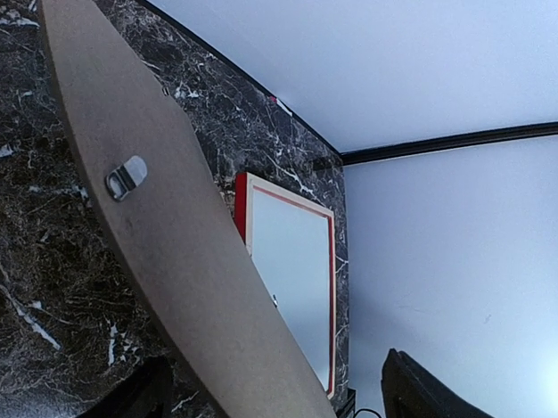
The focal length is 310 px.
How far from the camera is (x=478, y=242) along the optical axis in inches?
28.23

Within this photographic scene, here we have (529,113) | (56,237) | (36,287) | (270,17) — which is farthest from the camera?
(529,113)

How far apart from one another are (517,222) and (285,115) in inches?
26.97

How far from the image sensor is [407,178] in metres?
0.857

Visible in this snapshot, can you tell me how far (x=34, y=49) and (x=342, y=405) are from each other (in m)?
0.956

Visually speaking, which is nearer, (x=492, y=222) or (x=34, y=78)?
(x=34, y=78)

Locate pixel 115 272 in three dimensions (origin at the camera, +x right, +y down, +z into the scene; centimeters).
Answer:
(-15.2, 5.9, 25.2)

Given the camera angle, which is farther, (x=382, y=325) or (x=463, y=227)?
(x=382, y=325)

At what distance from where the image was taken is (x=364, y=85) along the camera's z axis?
0.559 m

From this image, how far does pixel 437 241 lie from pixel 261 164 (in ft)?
1.892

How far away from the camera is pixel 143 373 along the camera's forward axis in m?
0.074

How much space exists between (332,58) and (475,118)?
0.468 metres

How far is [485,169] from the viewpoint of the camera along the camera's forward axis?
0.736 metres

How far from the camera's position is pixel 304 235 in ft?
1.937

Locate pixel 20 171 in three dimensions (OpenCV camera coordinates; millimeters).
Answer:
(-205, -30, 182)

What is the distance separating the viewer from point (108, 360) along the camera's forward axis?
0.227m

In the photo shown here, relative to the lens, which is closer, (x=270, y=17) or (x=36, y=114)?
(x=36, y=114)

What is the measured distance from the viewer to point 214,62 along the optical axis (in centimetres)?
41.1

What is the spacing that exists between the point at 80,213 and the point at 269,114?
387mm

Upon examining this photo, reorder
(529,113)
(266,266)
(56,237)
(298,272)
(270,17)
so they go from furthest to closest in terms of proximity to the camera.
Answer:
(529,113), (298,272), (266,266), (270,17), (56,237)

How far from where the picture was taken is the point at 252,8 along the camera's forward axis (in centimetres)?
36.0

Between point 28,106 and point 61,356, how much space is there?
0.212m

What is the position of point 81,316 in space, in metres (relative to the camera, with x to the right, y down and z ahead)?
(-0.170, 0.093, 0.214)
